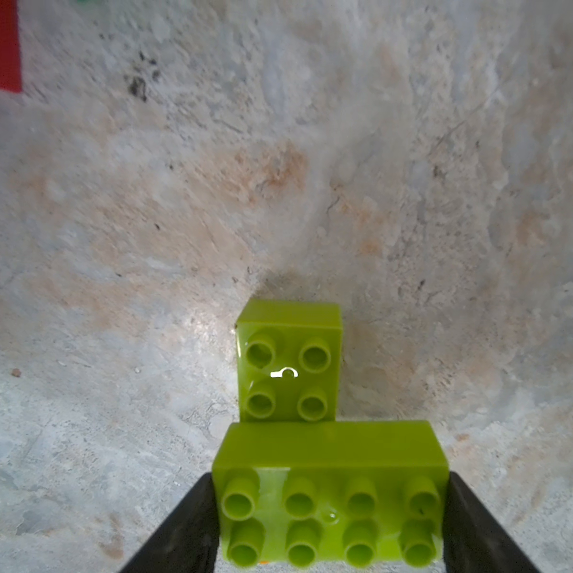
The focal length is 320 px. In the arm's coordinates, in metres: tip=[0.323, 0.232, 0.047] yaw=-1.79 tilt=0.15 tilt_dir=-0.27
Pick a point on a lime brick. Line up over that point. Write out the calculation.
Lime brick: at (328, 516)
Where the gripper would land: (327, 484)
Gap right in the image ≈ 0.001 m
Gap up in the image ≈ -0.003 m
Image right, in the arm's axes = (cos(yaw), sin(yaw)) = (cos(-1.79), sin(-1.79)) = (-0.217, -0.976)
Image up, in the arm's axes = (-sin(yaw), cos(yaw)) = (0.976, -0.217)
Move = gap right × image right + gap up × image up = 0.001 × (-0.217, -0.976) + (-0.003) × (0.976, -0.217) = (-0.003, 0.000) m
Goal = tip + move = (0.323, 0.232) + (-0.003, 0.000) = (0.320, 0.232) m
Distance to move = √((-0.003)² + 0.000²) = 0.003 m
Lined up before the move (within 0.02 m)? 0.003 < 0.02, so yes
